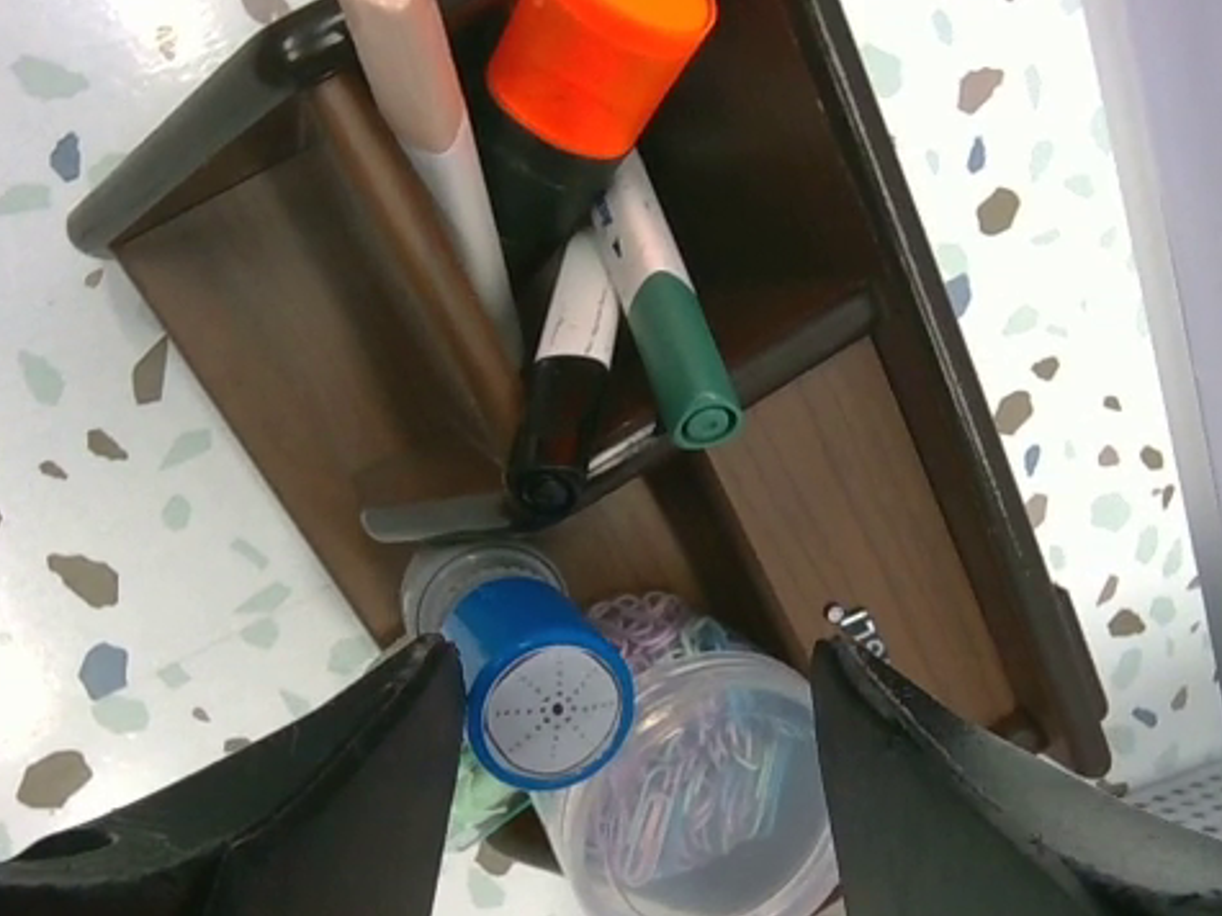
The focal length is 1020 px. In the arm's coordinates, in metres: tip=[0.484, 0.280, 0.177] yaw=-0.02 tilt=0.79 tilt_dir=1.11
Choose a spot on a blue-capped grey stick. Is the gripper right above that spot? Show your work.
Blue-capped grey stick: at (546, 701)
Spot straight below the gripper: (607, 633)
Gap right in the picture ≈ -0.011 m
Gap up in the picture ≈ -0.009 m
Picture right, in the arm's axes = (cos(yaw), sin(yaw)) = (cos(-0.02), sin(-0.02)) = (1.000, -0.020)
Picture up, in the arm's axes = (-sin(yaw), cos(yaw)) = (0.020, 1.000)
Move = gap right × picture right + gap up × picture up = -0.011 × (1.000, -0.020) + (-0.009) × (0.020, 1.000) = (-0.011, -0.009) m
New position = tip + move = (0.484, 0.280) + (-0.011, -0.009) = (0.473, 0.271) m
Length of the move = √((-0.011)² + (-0.009)²) = 0.014 m
Lined up (within 0.02 m)? 0.014 < 0.02, so yes
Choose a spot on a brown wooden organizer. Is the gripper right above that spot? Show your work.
Brown wooden organizer: at (829, 490)
Spot straight below the gripper: (607, 633)
Gap right in the picture ≈ 0.051 m
Gap up in the picture ≈ 0.018 m
Picture right, in the arm's axes = (cos(yaw), sin(yaw)) = (cos(-0.02), sin(-0.02)) = (1.000, -0.020)
Picture up, in the arm's axes = (-sin(yaw), cos(yaw)) = (0.020, 1.000)
Move = gap right × picture right + gap up × picture up = 0.051 × (1.000, -0.020) + 0.018 × (0.020, 1.000) = (0.051, 0.017) m
New position = tip + move = (0.484, 0.280) + (0.051, 0.017) = (0.535, 0.297) m
Length of the move = √(0.051² + 0.017²) = 0.054 m
Lined up (within 0.02 m)? 0.054 ≥ 0.02, so no
